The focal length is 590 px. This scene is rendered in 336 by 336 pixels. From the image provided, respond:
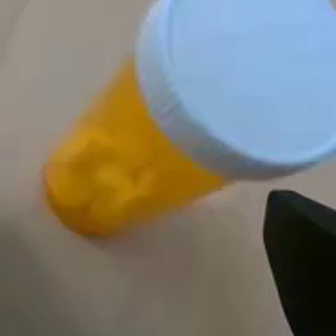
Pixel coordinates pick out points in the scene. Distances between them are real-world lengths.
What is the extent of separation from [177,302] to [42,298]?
0.029m

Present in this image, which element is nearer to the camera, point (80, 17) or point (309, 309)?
point (309, 309)

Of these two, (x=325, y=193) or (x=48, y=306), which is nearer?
(x=48, y=306)

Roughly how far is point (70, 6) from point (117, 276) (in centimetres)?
6.3

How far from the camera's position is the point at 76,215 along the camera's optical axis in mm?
112

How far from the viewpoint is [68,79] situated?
13.0 cm

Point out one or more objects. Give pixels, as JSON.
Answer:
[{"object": "orange bottle", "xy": [195, 129]}]

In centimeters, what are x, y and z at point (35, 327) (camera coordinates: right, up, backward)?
(-2.6, -3.1, -11.4)

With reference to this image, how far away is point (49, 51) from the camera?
0.130m

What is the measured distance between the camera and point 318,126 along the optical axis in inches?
2.59

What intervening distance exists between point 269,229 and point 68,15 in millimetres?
66

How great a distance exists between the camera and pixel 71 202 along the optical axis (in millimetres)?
109

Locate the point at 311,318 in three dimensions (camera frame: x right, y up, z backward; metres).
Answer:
(0.021, -0.023, -0.096)

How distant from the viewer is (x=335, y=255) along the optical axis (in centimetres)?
8.9

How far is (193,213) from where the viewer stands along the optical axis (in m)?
0.135

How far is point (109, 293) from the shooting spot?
0.122 m

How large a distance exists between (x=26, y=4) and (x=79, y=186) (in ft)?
0.168
